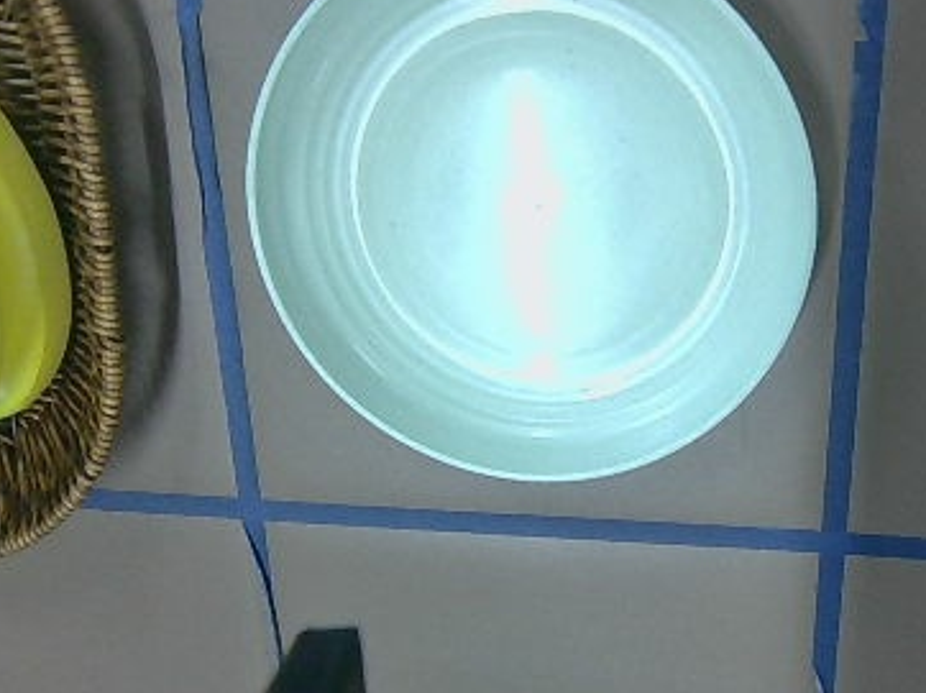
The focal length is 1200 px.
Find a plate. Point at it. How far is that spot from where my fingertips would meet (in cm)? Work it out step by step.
Where the fingertips would meet: pixel (719, 655), depth ≈ 15.9 cm
Plate: pixel (530, 177), depth ≈ 42.1 cm
Forward = object depth − fingertip depth = 42.1 − 15.9 = 26.2 cm
Right of the fingertips ≈ -4.7 cm
Down from the fingertips ≈ -10.5 cm
Total distance = √(forward² + right² + down²) = √(26.2² + (-4.7)² + (-10.5)²) = 28.6 cm
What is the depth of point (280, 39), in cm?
42.1
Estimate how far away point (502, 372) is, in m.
0.445
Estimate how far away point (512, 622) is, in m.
0.497
